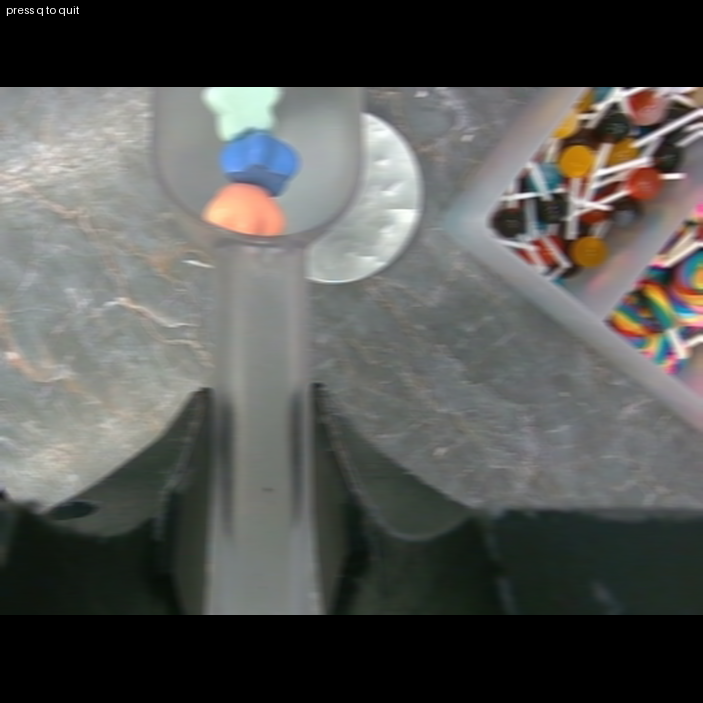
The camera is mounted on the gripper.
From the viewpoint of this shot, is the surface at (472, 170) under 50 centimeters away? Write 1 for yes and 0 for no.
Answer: 1
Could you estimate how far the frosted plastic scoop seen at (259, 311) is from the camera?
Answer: 13.7 centimeters
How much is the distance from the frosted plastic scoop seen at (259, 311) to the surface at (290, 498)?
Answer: 4.6 centimeters
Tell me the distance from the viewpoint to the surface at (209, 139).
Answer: 14.1 centimeters
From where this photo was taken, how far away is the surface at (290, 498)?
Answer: 13.4 centimeters
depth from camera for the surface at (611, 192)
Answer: 28.1 centimeters
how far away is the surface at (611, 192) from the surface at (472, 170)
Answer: 6.4 centimeters
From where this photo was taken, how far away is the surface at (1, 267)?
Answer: 25.7 centimeters
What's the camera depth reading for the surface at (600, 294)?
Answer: 26.9 centimeters
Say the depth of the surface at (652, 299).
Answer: 28.0 centimeters
